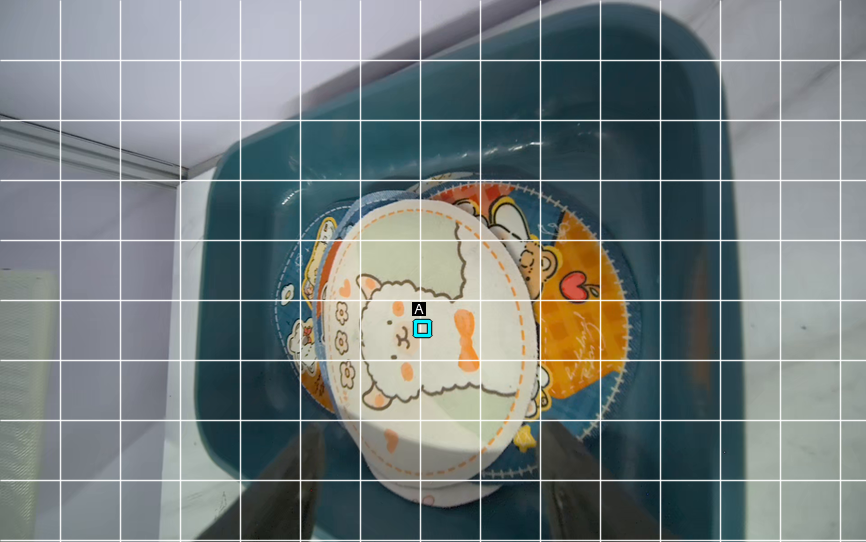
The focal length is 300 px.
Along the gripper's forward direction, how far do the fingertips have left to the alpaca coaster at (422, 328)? about 9.7 centimeters
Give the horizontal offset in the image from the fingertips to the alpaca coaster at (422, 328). left 0.4 centimeters
